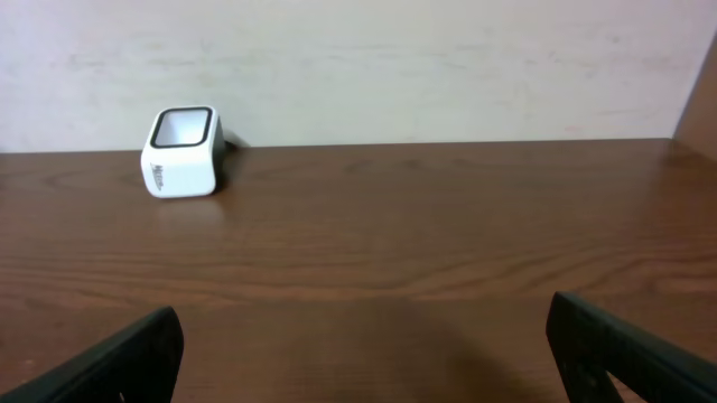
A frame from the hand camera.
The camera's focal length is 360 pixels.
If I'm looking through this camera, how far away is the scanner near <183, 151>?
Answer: roughly 451 millimeters
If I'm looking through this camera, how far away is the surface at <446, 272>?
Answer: roughly 347 millimeters
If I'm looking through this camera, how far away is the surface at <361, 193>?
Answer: roughly 479 millimeters
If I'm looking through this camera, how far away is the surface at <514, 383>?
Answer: roughly 251 millimeters
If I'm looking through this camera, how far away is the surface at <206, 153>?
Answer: roughly 453 millimeters
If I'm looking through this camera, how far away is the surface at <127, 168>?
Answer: roughly 554 millimeters
